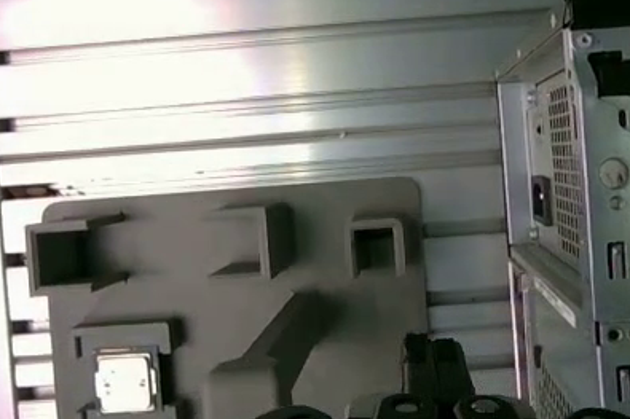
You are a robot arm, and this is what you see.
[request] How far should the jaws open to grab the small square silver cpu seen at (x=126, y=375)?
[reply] Probably around 3.5 centimetres.
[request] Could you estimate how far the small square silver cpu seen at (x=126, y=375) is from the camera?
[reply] Depth: 35.0 centimetres.
